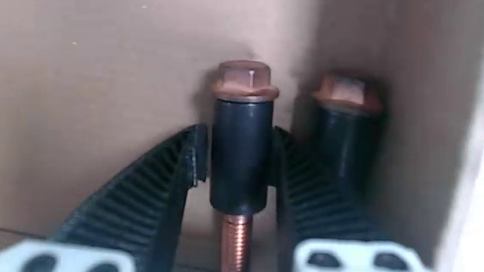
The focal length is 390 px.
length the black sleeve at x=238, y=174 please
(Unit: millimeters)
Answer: 35 millimeters.
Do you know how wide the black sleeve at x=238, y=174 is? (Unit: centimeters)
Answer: 1.9 centimeters.
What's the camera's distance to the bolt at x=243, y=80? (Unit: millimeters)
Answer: 114 millimeters.
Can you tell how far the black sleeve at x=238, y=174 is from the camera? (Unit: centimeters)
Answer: 11.9 centimeters.
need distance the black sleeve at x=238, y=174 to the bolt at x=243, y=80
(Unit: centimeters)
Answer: 2.9 centimeters.
